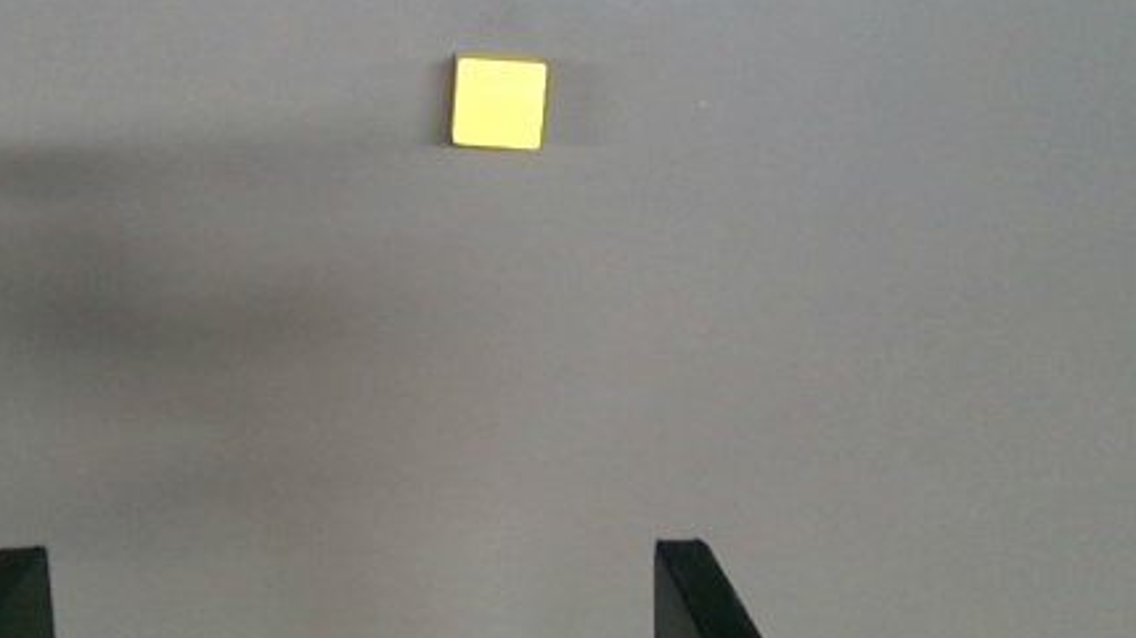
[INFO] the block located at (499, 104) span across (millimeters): 53
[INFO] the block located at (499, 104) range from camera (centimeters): 57.8
